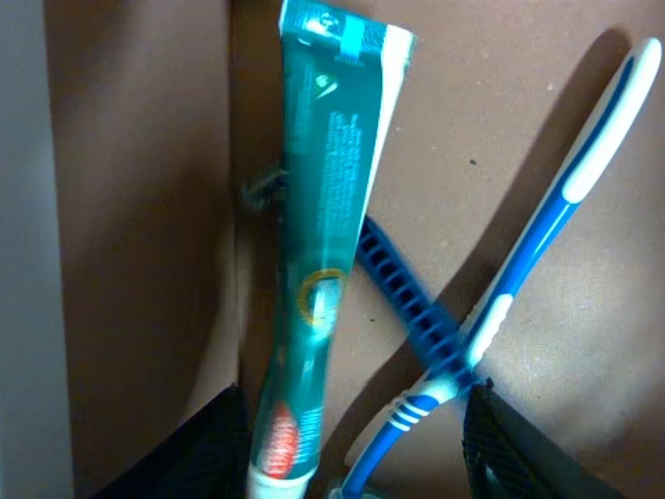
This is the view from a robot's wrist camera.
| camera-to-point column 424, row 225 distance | 5.4 inches |
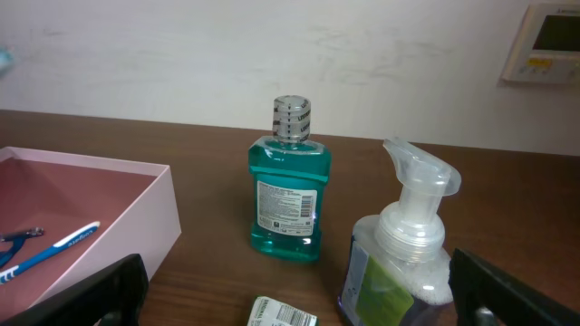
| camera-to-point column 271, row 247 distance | 12.6 inches |
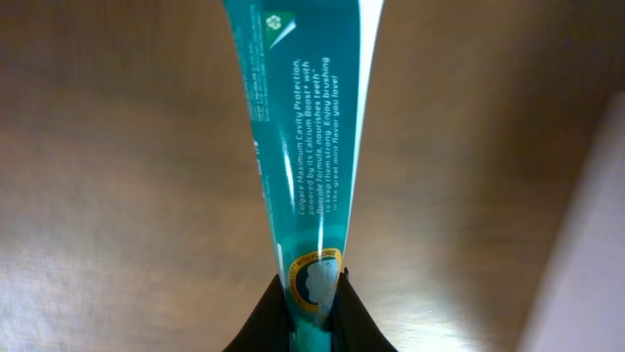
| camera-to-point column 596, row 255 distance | 7.4 inches |
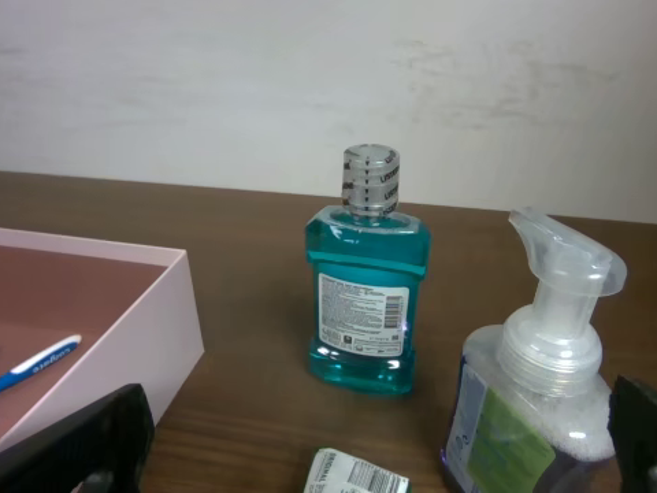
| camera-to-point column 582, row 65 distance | 19.5 inches |
